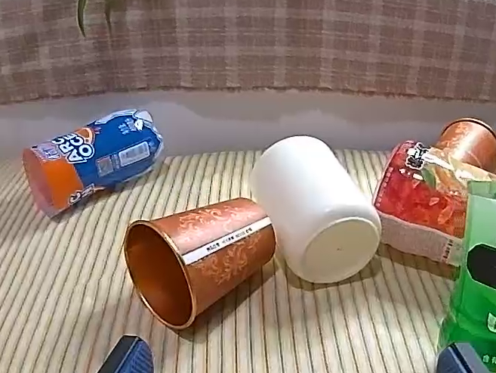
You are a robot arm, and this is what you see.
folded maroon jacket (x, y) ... no folded maroon jacket visible
blue-orange cup position in the image ... (x=93, y=163)
white cup pixel ... (x=315, y=208)
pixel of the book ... book not visible
